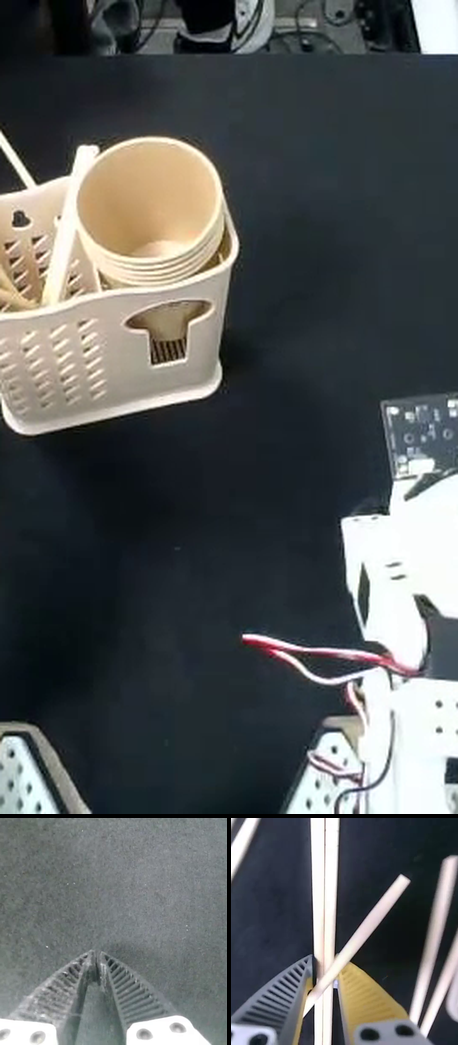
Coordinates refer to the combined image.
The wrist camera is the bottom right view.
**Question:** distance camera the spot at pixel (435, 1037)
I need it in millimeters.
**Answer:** 155 mm

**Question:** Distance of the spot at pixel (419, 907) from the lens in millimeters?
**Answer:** 113 mm

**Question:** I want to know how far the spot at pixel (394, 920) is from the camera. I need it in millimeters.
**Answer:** 115 mm

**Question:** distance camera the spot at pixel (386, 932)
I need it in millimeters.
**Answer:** 118 mm

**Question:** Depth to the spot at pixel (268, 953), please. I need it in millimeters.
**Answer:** 120 mm

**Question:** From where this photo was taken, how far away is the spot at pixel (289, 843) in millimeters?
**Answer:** 96 mm

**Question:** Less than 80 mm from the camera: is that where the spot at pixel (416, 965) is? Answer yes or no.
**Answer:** no

